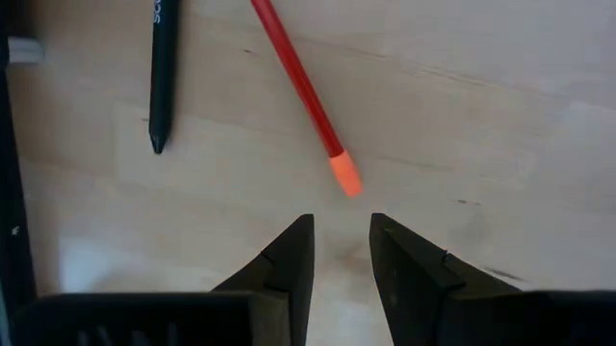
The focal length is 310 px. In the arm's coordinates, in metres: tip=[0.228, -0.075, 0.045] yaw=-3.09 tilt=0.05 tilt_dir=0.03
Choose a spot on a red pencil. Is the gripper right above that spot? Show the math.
Red pencil: at (343, 166)
Going straight down, the gripper lands at: (335, 176)
Offset right in the image ≈ 0.003 m
Offset up in the image ≈ 0.006 m
Image right, in the arm's axes = (cos(yaw), sin(yaw)) = (cos(-3.09), sin(-3.09)) = (-0.999, -0.052)
Image up, in the arm's axes = (-sin(yaw), cos(yaw)) = (0.052, -0.999)
Move = offset right × image right + offset up × image up = 0.003 × (-0.999, -0.052) + 0.006 × (0.052, -0.999) = (-0.003, -0.006) m
Goal = tip + move = (0.228, -0.075) + (-0.003, -0.006) = (0.225, -0.081) m
Length of the move = √((-0.003)² + (-0.006)²) = 0.007 m
Lined up (within 0.02 m)? 0.007 < 0.02, so yes
